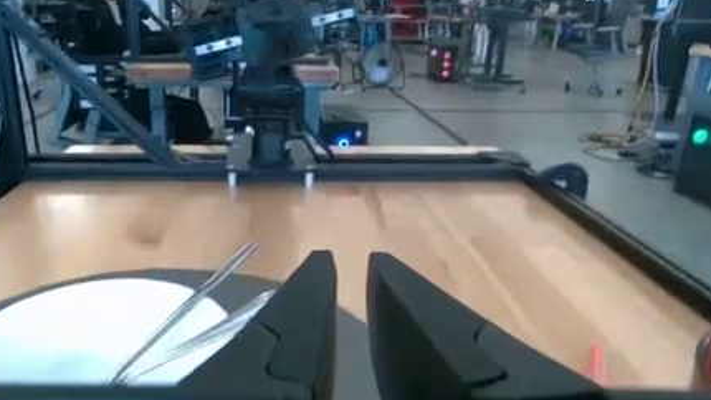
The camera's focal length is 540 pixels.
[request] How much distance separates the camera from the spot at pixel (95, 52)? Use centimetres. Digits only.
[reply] 207.4
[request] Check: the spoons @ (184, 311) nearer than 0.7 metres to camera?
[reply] Yes.
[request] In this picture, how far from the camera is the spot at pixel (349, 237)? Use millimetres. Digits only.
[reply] 605
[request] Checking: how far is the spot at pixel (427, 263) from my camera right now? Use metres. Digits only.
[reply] 0.556
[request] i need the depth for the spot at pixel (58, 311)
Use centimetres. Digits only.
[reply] 31.8
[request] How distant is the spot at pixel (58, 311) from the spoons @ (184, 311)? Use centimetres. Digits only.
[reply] 7.9
